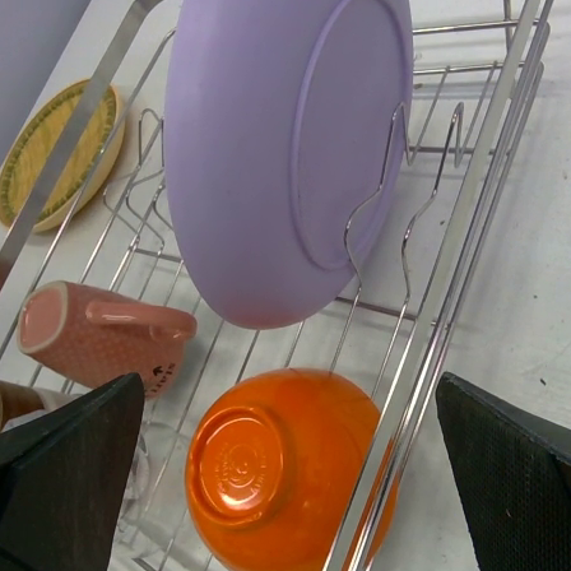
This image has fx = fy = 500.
Query: What lateral offset separates the bowl located at [281, 481] from the gripper's fingertips?
Result: 3mm to the left
Query: What is the depth value of the bowl located at [281, 481]?
Result: 213mm
